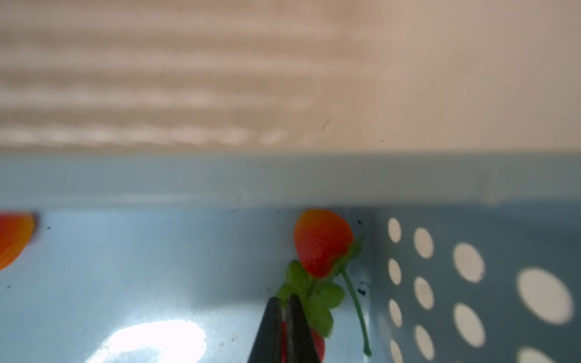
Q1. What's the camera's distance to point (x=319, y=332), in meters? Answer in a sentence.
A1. Point (x=319, y=332) sits 0.114 meters from the camera.

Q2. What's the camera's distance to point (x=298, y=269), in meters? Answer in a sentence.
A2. Point (x=298, y=269) sits 0.115 meters from the camera.

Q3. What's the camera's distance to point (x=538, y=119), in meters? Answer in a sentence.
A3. Point (x=538, y=119) sits 0.136 meters from the camera.

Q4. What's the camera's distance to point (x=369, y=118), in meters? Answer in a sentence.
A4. Point (x=369, y=118) sits 0.121 meters from the camera.

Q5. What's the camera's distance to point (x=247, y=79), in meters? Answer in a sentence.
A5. Point (x=247, y=79) sits 0.112 meters from the camera.

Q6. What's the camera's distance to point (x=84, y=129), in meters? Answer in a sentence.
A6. Point (x=84, y=129) sits 0.101 meters from the camera.

